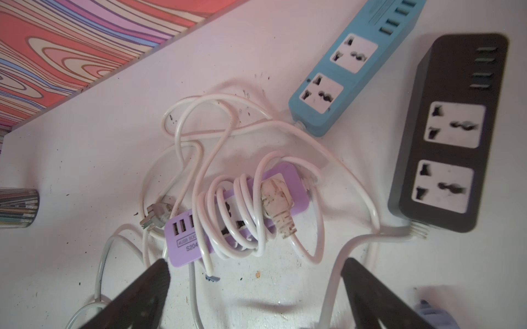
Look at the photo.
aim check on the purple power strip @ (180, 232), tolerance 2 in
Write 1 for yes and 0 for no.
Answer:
0
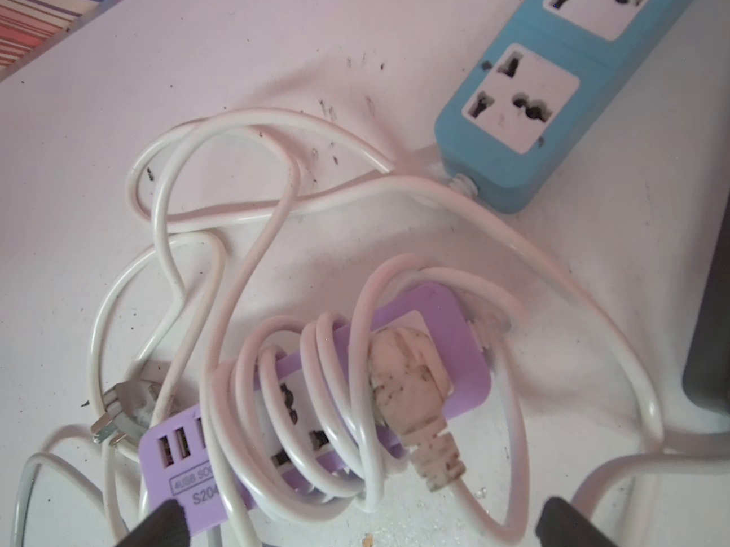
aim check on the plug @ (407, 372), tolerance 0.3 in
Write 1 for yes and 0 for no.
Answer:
0
